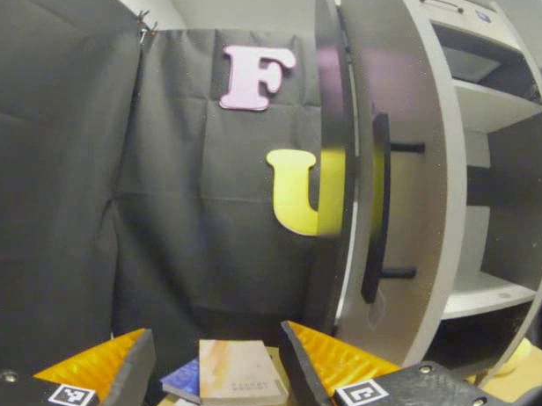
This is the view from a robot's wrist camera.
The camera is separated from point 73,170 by 71.4cm.
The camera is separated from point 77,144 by 72.6cm.
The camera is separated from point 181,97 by 96.3cm.
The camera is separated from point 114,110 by 85.5cm.
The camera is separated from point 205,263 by 96.4cm.
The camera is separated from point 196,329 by 99.1cm.
